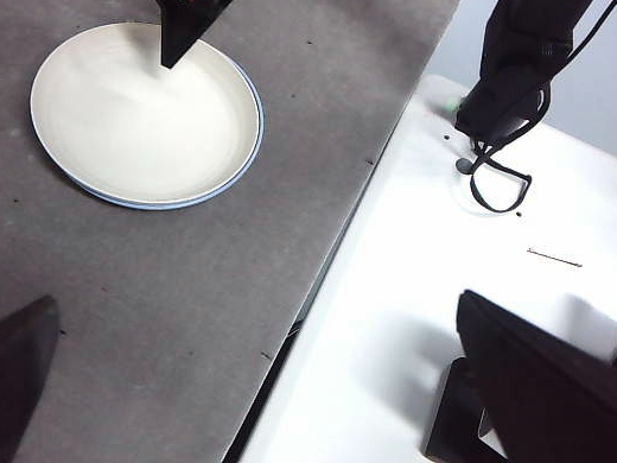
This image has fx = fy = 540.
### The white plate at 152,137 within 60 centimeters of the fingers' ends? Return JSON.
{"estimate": true}

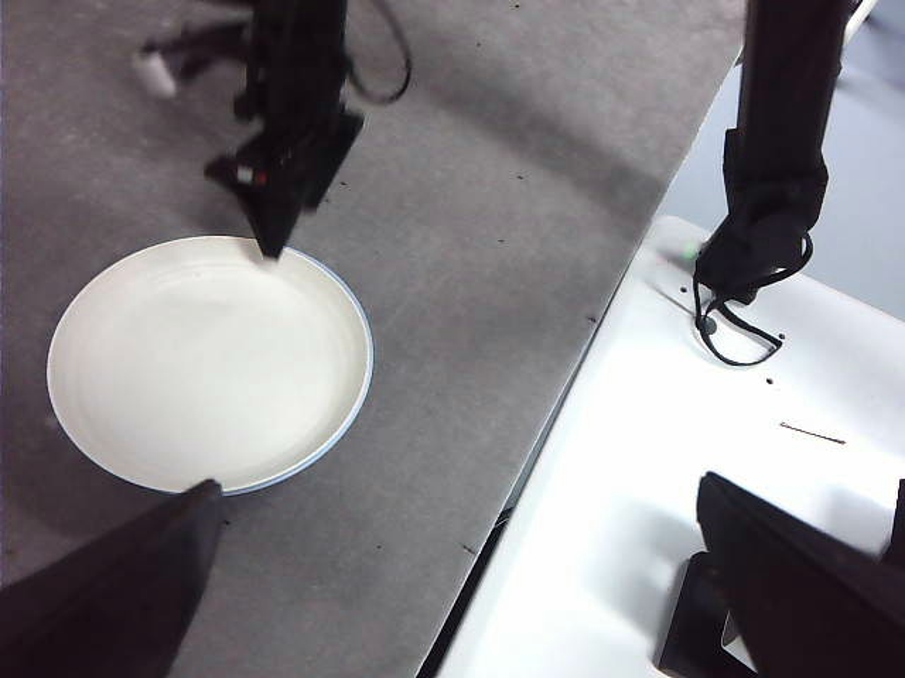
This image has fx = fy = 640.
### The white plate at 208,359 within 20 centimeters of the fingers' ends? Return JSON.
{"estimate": false}

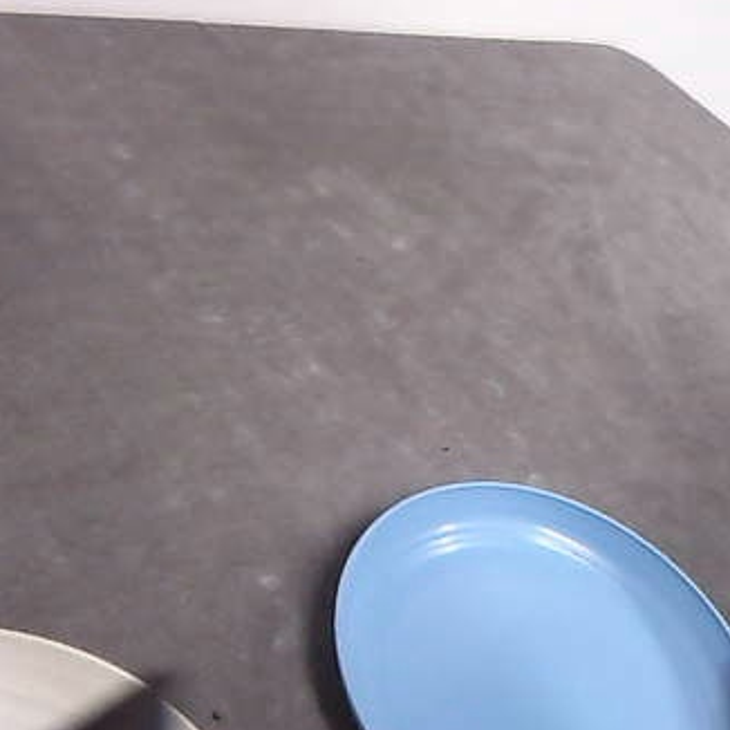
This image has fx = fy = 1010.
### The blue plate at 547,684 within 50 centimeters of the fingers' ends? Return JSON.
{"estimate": true}

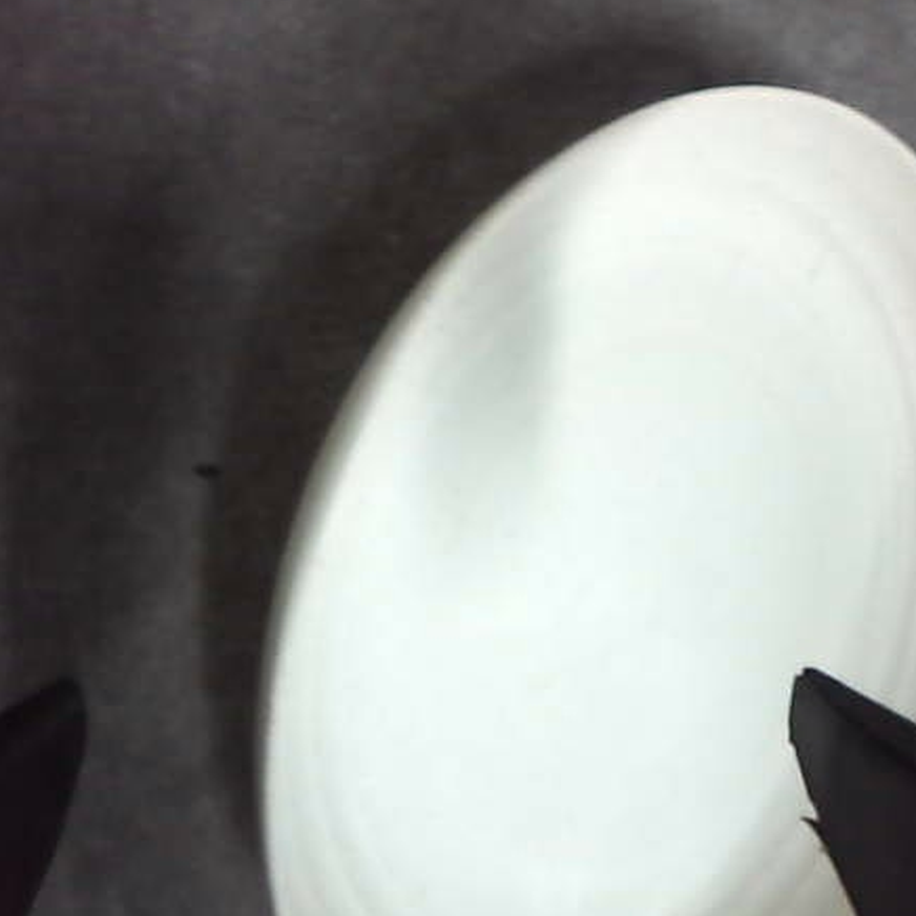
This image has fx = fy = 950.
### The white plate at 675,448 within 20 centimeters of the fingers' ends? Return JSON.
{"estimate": true}

